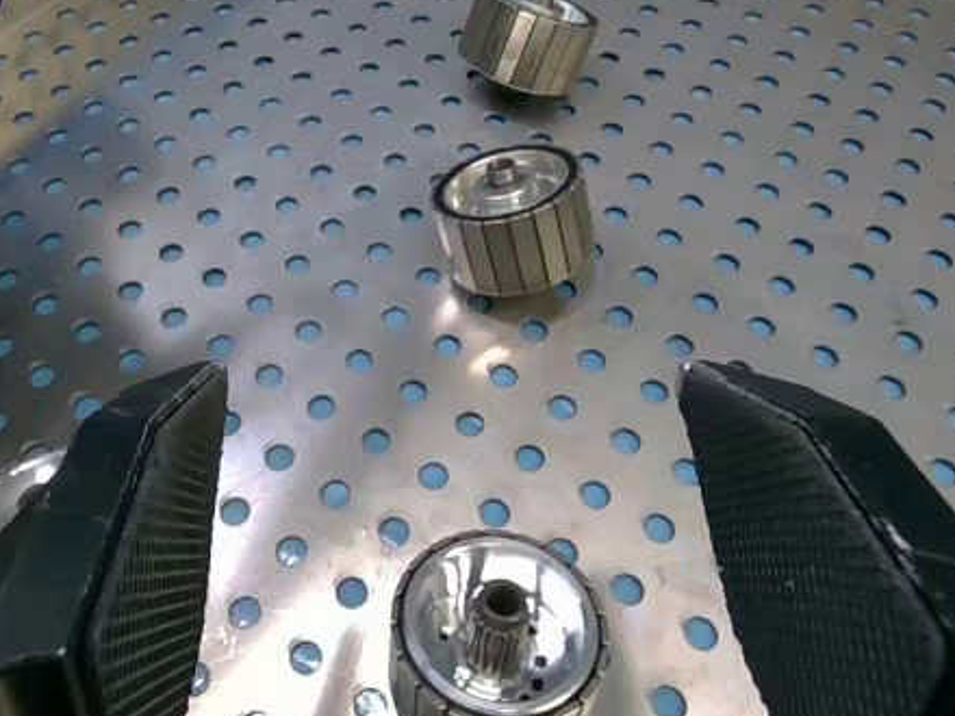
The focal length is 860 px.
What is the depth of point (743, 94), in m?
0.260
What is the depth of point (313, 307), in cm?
21.6
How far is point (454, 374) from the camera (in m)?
0.202
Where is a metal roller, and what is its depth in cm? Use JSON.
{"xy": [508, 209], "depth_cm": 20.1}
